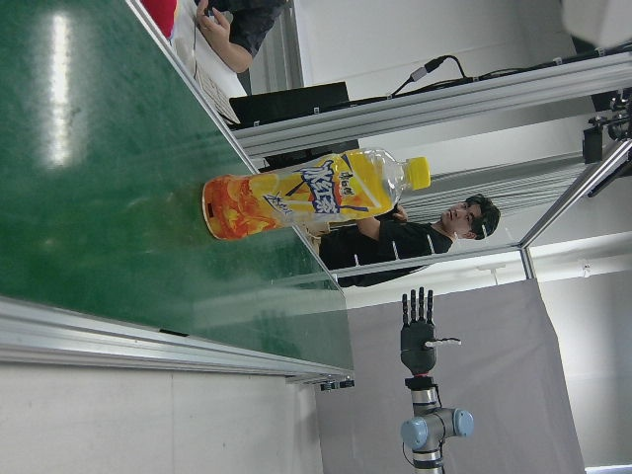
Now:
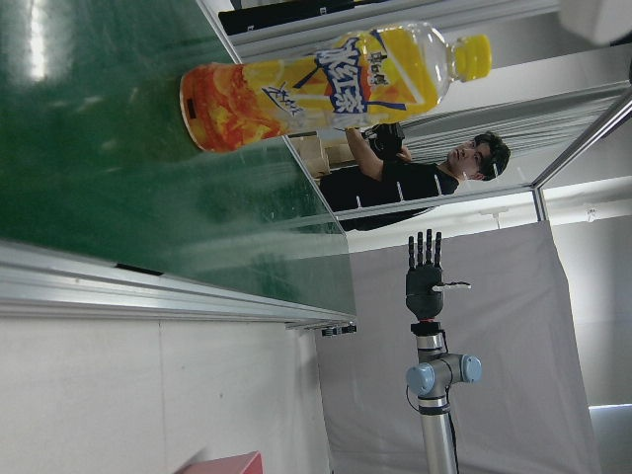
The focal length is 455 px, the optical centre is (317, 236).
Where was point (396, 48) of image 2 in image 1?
[359, 169]
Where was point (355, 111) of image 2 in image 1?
[330, 212]
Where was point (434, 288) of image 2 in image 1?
[426, 344]
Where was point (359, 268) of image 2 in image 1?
[357, 323]
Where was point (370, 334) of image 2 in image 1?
[368, 388]
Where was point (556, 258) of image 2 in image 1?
[545, 314]
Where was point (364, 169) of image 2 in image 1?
[363, 228]
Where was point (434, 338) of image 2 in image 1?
[427, 392]
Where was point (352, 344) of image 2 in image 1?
[350, 398]
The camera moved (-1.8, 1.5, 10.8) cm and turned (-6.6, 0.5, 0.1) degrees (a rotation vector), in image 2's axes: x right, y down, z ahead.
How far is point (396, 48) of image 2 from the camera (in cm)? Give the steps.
In image 1: (359, 169)
Lens distortion: small
Corrected for the turn = (359, 169) rotated by (6.6, -0.5, -0.1) degrees = (356, 114)
Shift in y = 114 - 48 = 66 px
Pixels from centre = 114 - 236 = -122 px
Depth = (focal length · move down - pixels from centre · move ahead) / shift = (455 · 1.5 - (-122) · 10.8) / 66 = (682.5 - (-1317.6)) / 66 = 2000.1 / 66 = 30.3 cm
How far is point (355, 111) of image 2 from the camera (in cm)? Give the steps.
In image 1: (330, 212)
Lens distortion: small
Corrected for the turn = (330, 212) rotated by (6.6, -0.5, -0.1) degrees = (326, 159)
Shift in y = 159 - 111 = 48 px
Pixels from centre = 159 - 236 = -77 px
Depth = (focal length · move down - pixels from centre · move ahead) / shift = (455 · 1.5 - (-77) · 10.8) / 48 = (682.5 - (-831.6)) / 48 = 1514.1 / 48 = 31.5 cm
